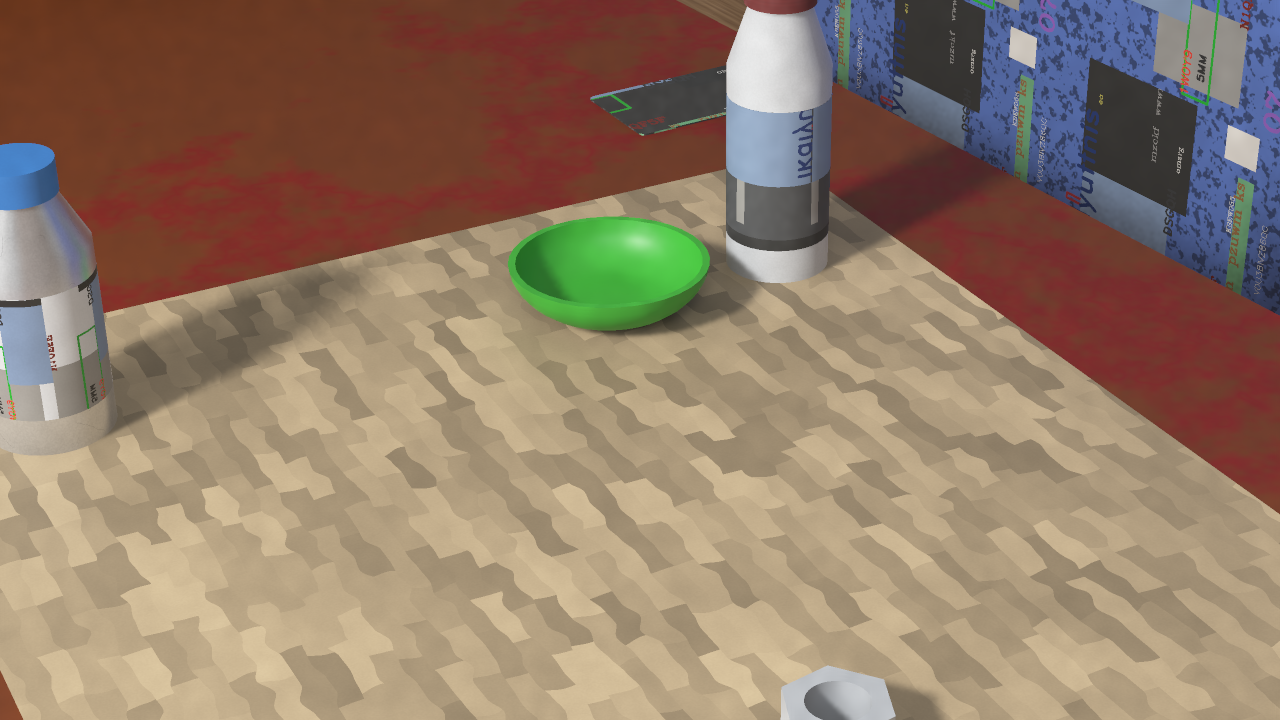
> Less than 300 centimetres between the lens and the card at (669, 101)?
Yes
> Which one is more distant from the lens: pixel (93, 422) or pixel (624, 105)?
Pixel (624, 105)
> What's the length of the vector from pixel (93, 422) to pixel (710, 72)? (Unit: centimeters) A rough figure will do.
About 43 centimetres
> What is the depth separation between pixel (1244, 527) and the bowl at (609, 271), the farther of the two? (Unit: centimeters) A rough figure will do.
About 17 centimetres
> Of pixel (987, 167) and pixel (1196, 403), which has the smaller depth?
Pixel (1196, 403)
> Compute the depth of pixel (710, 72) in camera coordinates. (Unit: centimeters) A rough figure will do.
About 121 centimetres
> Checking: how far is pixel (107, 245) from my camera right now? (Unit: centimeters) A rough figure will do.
About 105 centimetres
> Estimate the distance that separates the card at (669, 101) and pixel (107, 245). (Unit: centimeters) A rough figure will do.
About 29 centimetres
